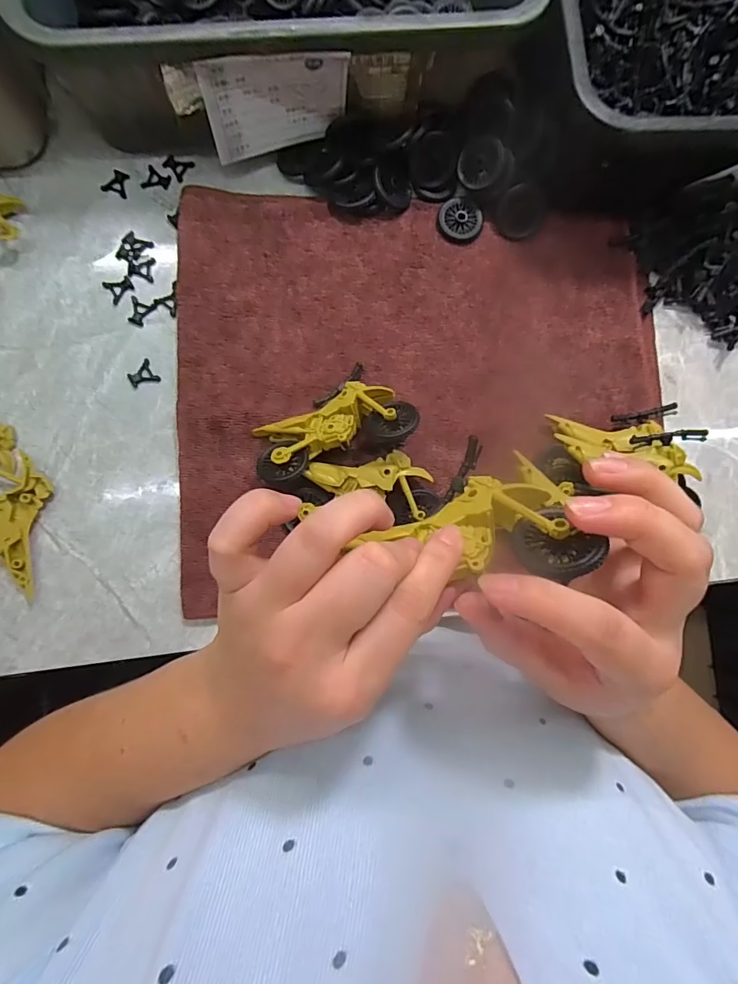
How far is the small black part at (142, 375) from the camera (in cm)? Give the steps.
Endpoints: (130, 384), (152, 370)
Real size: about 2.0 cm
Size in pixels = sqrt((152 - 130)^2 + (384 - 370)^2) = 26 px
Focal length: about 460 px
Distance = focal length * real size / size in pixels = 460 * 2.0 / 26 = 35.4 cm
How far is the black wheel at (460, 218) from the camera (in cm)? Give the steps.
Endpoints: (459, 196), (459, 245)
Real size: about 4.1 cm
Size in pixels = 245 - 196 = 49 px
Distance = focal length * real size / size in pixels = 460 * 4.1 / 49 = 38.5 cm
